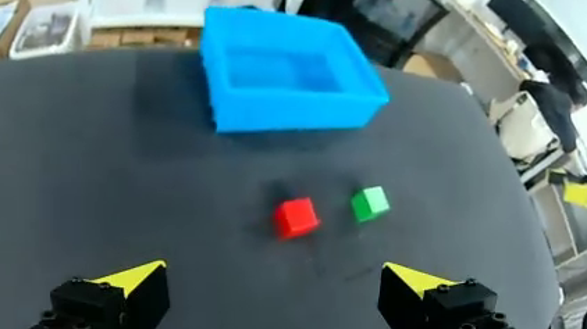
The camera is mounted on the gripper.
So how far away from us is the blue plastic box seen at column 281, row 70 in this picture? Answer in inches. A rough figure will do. It's roughly 17 in from the lens.
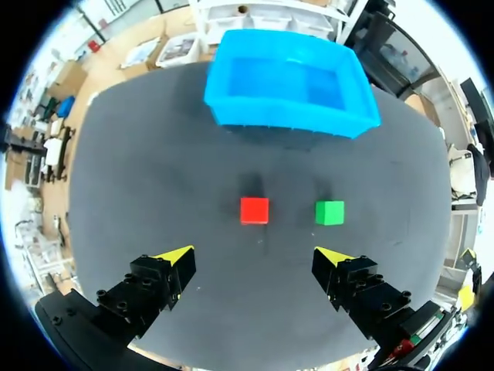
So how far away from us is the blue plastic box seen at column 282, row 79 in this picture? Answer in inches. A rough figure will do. It's roughly 9 in from the lens.
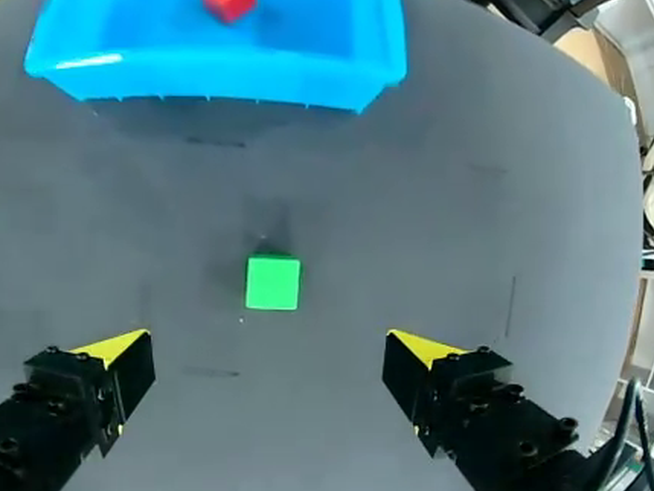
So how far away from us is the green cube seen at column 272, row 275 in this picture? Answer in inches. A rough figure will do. It's roughly 7 in from the lens.
